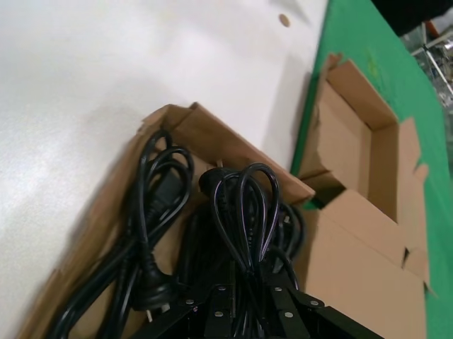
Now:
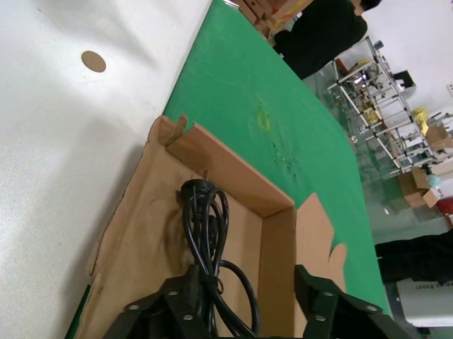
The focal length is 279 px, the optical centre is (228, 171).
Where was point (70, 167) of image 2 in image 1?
[284, 77]
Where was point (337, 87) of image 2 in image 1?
[424, 52]
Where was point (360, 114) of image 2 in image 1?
[447, 83]
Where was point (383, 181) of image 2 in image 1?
out of view
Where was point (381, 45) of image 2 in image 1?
out of view
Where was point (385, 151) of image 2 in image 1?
out of view
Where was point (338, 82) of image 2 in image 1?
[426, 47]
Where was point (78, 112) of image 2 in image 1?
[283, 49]
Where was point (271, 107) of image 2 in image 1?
[376, 59]
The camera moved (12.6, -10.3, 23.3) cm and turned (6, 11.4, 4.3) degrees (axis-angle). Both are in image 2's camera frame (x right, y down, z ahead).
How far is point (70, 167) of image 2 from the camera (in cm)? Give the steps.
Match in image 1: (284, 77)
Lens distortion: small
Without the rotation = (284, 77) rotated by (-6, -11.4, -4.3) degrees = (221, 108)
Disparity in x = 221 - 70 = 151 px
Pixels from centre = 221 - 228 = -7 px
Depth = (focal length * move right - pixels from centre * move ahead) / disparity = (279 * 12.6 - (-7) * 23.3) / 151 = (3515.4 - (-163.1)) / 151 = 3678.5 / 151 = 24.4 cm
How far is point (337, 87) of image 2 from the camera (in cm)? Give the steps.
Match in image 1: (424, 52)
Lens distortion: small
Without the rotation = (424, 52) rotated by (-6, -11.4, -4.3) degrees = (338, 85)
Disparity in y = 85 - 87 = -2 px, too small to triangulate
Estimated depth: about 456.0 cm
